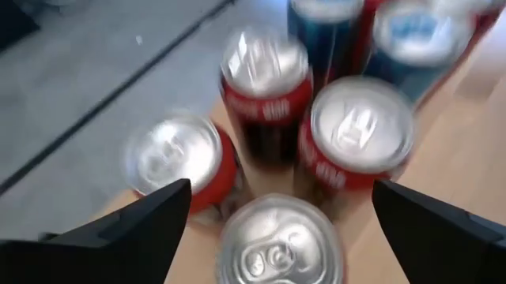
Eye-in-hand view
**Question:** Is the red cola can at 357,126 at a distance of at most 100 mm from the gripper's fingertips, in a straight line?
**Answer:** yep

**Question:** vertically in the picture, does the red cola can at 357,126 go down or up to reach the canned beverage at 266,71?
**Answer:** up

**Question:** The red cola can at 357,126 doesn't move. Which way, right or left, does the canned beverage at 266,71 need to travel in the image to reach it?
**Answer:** right

